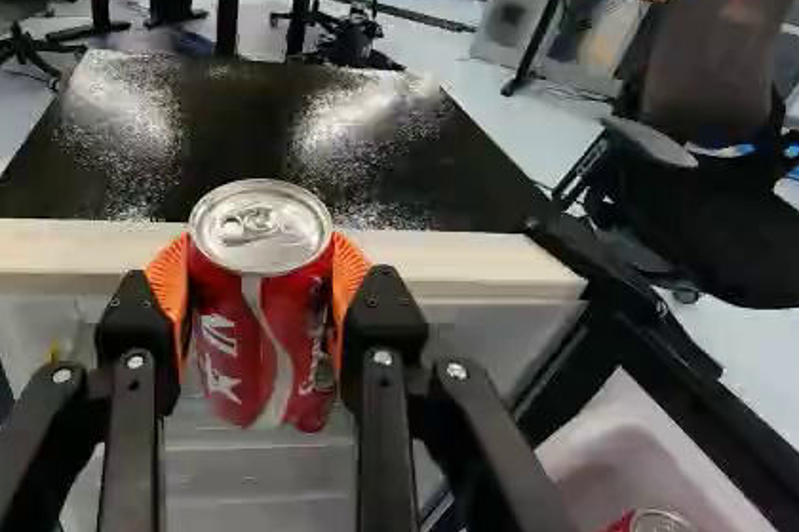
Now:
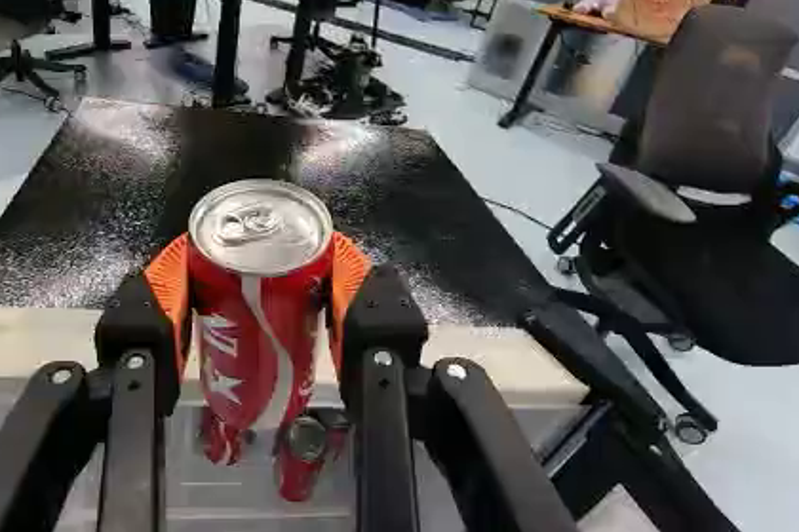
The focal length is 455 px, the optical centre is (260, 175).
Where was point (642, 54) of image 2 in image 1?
[645, 15]
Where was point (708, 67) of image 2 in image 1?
[709, 19]
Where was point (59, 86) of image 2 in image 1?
[61, 66]
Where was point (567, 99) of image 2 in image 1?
[571, 65]
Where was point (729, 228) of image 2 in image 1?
[733, 179]
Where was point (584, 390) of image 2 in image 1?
[583, 283]
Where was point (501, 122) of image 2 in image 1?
[503, 91]
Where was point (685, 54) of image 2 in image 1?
[686, 4]
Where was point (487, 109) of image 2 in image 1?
[490, 78]
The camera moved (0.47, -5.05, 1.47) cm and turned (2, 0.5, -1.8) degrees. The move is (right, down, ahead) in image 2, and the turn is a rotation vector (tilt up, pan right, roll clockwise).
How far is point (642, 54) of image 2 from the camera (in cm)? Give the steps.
Match in image 1: (645, 15)
Lens distortion: small
Corrected for the turn = (645, 15) rotated by (-2, -0.5, 1.8) degrees = (639, 46)
Disparity in y = 46 − 54 = -8 px, too small to triangulate
Depth ≈ 274.5 cm
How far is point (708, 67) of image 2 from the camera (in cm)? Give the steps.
Match in image 1: (709, 19)
Lens distortion: too large to triangulate
Depth ≈ 108.8 cm
